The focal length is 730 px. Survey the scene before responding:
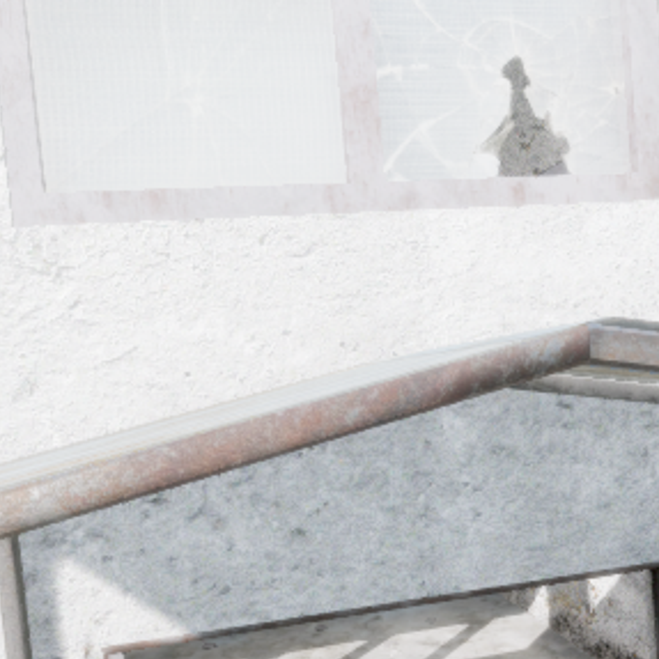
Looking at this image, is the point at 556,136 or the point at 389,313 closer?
the point at 389,313

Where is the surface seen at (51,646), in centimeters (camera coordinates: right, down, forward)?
(-103, 118, 264)

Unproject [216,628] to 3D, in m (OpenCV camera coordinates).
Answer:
(-0.43, 1.16, 2.74)

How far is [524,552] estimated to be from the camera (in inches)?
118

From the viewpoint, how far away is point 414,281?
3.00 m

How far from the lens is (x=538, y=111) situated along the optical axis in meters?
7.95

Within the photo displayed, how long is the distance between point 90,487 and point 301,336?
66.9 inches

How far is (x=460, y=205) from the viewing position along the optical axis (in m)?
3.10

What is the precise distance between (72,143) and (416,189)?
30.9 ft

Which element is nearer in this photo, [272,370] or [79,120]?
[272,370]

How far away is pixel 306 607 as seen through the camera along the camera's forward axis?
281 cm

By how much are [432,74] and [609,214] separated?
721 centimetres

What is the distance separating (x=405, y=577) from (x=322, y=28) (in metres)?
6.93

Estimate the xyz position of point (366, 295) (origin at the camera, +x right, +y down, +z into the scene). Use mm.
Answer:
(151, -121, 2962)

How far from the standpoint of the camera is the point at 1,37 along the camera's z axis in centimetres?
284

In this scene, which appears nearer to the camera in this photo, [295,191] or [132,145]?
[295,191]

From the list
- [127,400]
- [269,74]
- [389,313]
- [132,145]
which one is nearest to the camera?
[127,400]

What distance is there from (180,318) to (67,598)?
3.69ft

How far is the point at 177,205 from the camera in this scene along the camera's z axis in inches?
114

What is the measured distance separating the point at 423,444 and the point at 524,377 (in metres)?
1.59

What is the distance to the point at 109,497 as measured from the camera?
1.25 m

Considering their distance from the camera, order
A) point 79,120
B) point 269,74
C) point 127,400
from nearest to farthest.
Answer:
point 127,400 → point 269,74 → point 79,120

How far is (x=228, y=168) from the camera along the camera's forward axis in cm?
1317
